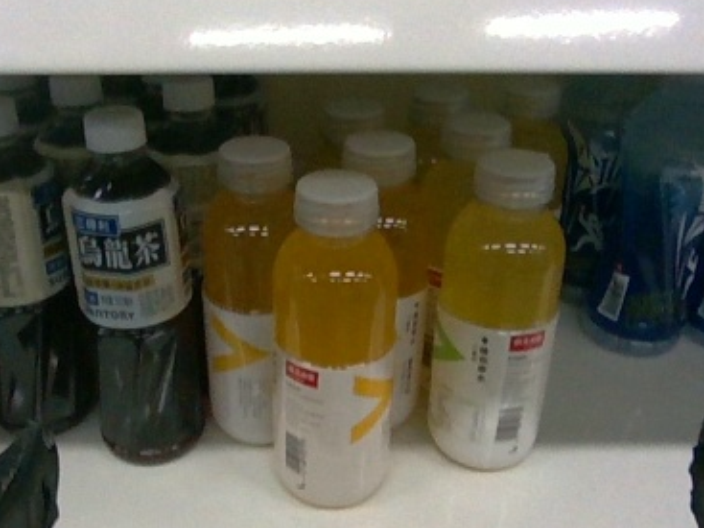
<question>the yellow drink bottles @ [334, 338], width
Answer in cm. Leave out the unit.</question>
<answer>6.0</answer>
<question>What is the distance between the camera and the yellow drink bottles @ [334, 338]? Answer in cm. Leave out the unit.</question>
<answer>37.2</answer>
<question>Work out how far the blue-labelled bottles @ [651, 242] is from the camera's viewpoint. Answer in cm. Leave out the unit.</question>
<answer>52.0</answer>
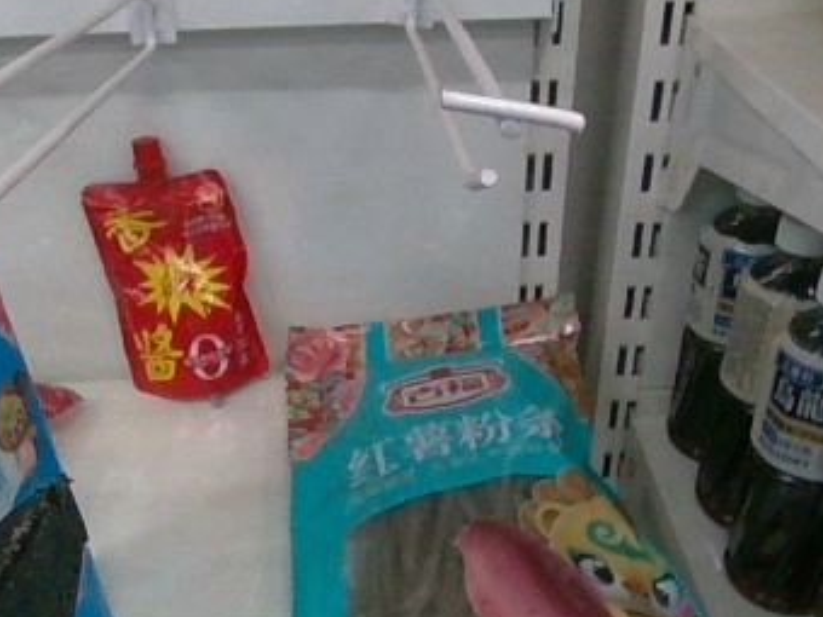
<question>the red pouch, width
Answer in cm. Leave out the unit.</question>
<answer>9.3</answer>
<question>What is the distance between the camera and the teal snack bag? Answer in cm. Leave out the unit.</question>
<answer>43.7</answer>
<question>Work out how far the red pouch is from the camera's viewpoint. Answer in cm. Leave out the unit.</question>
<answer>64.2</answer>
